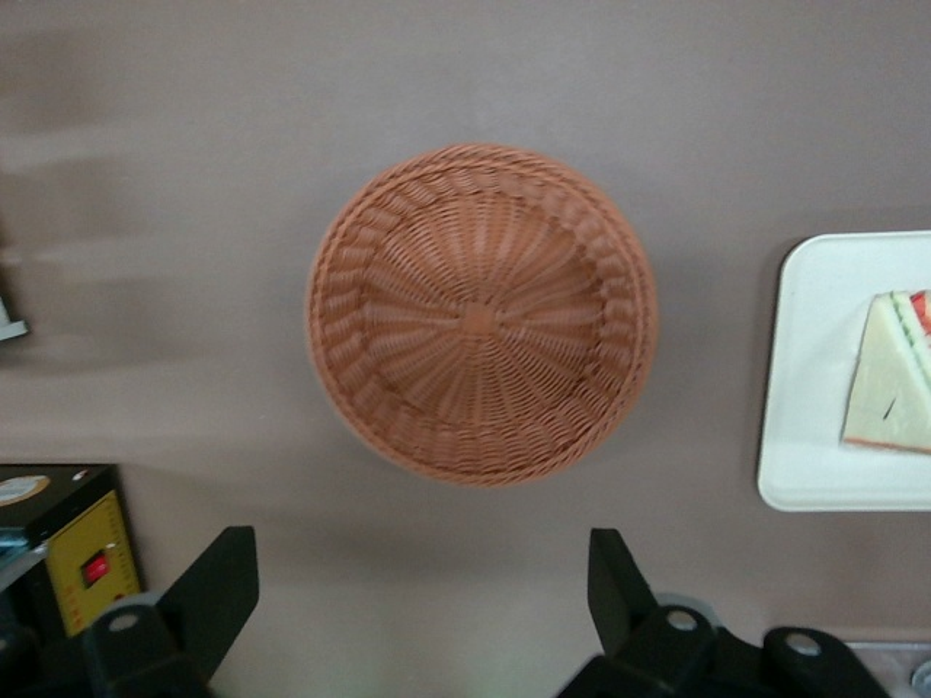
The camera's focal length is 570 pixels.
Would you say the basket at pixel (480, 313) is left or right of the gripper? right
How far must you still advance to be level with the basket at pixel (480, 313)? No need to be exact. 36 cm
